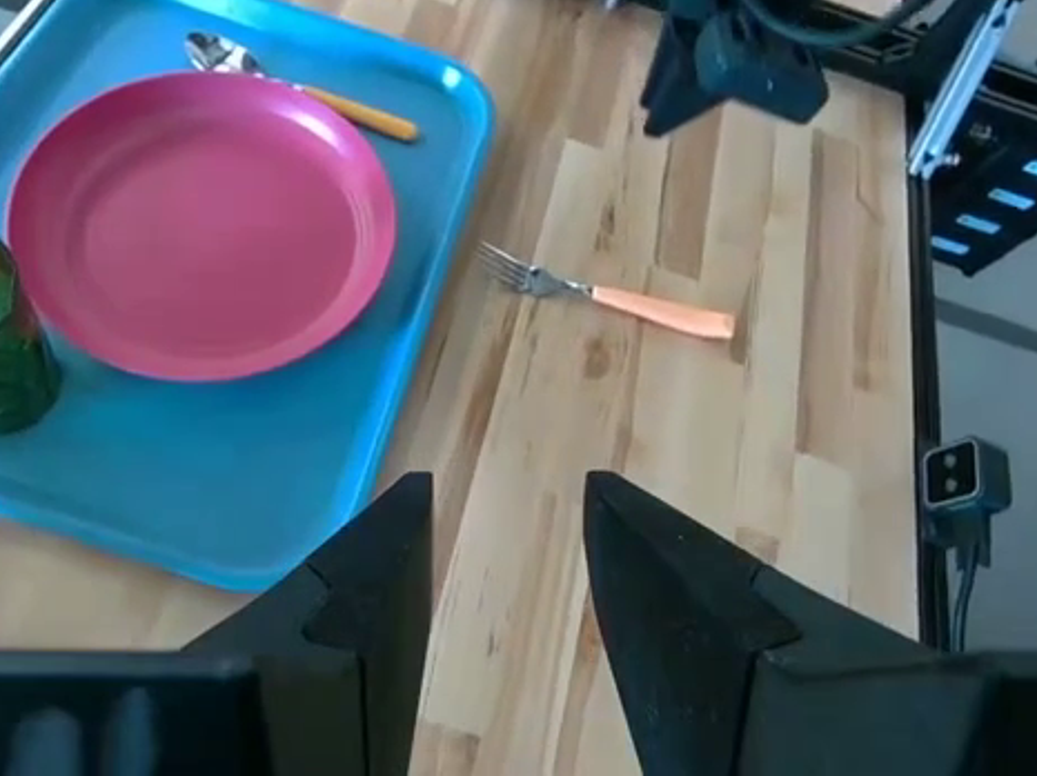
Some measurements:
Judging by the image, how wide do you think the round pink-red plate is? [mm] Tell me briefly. For the round pink-red plate, the width is 248 mm.
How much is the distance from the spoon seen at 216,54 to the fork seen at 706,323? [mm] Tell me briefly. The distance from the spoon seen at 216,54 to the fork seen at 706,323 is 437 mm.
